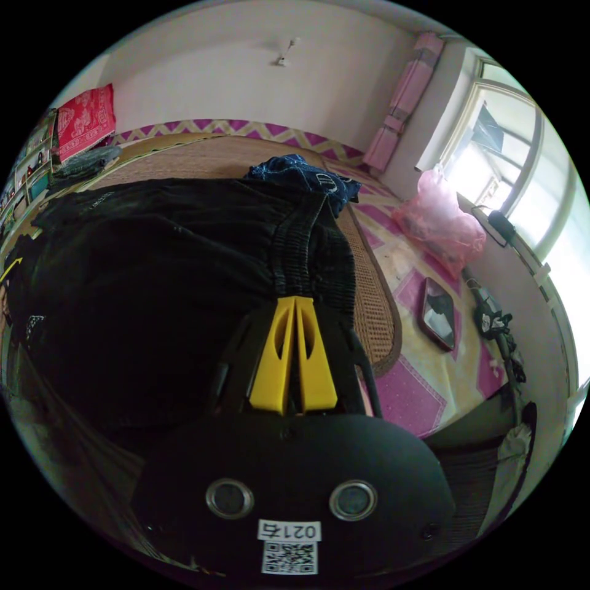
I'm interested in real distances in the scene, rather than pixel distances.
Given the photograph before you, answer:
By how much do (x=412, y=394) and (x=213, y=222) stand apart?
455 millimetres

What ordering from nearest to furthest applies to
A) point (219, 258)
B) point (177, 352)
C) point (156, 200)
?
point (177, 352) → point (219, 258) → point (156, 200)

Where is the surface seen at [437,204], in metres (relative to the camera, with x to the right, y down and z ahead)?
(0.663, -0.436, 0.566)

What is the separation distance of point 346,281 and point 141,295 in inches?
11.71

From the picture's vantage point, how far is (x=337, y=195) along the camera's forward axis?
458mm

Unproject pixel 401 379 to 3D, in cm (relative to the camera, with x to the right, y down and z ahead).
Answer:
(18.0, 13.5, 24.0)

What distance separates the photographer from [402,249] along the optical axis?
545 millimetres

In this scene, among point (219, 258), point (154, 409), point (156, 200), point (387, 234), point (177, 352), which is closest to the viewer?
point (154, 409)

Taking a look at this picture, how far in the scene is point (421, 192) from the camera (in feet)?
2.002

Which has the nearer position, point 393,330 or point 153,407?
point 153,407

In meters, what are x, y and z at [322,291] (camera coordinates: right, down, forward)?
(0.043, -0.012, 0.261)

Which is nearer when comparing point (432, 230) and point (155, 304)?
point (155, 304)

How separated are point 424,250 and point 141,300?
3.029ft

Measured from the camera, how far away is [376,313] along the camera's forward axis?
0.295 m

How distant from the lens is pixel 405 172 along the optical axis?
56.52 inches

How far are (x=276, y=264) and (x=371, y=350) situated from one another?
0.198 meters

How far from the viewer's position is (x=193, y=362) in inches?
6.04

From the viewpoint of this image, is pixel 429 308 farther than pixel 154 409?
Yes

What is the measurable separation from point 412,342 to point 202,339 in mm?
361

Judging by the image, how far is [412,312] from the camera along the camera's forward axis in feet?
1.153

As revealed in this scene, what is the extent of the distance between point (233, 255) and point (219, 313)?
8.7 cm

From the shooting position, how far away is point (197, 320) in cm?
17.8

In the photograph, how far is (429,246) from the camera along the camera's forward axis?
0.611 meters
